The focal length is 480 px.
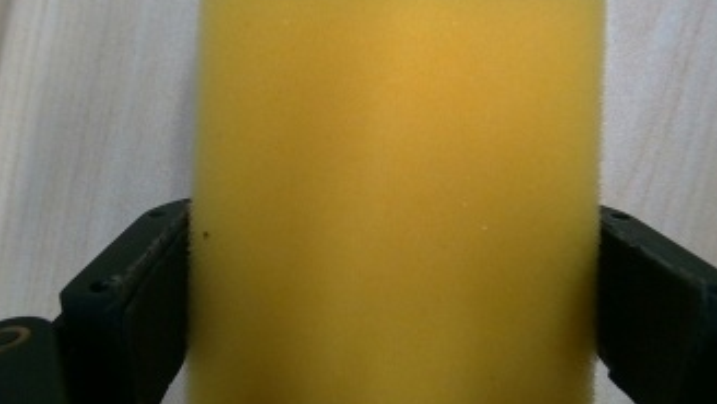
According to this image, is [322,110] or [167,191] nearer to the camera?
[322,110]

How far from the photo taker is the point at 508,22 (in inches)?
2.92

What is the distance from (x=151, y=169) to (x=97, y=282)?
0.175 feet

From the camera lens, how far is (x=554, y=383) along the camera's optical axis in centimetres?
7.9

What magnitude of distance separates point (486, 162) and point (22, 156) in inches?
4.30

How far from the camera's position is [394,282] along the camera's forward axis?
0.249 ft

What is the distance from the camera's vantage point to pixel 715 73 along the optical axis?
0.385ft

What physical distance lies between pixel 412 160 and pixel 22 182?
9.9 cm

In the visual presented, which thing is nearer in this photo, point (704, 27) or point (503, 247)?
point (503, 247)

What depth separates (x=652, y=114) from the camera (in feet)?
0.384

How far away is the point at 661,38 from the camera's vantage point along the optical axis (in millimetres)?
117

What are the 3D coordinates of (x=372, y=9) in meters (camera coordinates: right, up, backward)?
(0.002, 0.029, -0.072)

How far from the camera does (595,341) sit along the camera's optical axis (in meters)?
0.085

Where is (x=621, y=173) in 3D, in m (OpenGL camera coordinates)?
(0.064, 0.007, -0.117)

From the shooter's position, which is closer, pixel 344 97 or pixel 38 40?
pixel 344 97

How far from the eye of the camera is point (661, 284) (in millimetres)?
73

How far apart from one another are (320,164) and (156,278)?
0.100 ft

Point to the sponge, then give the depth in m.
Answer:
(398,208), 0.075 m
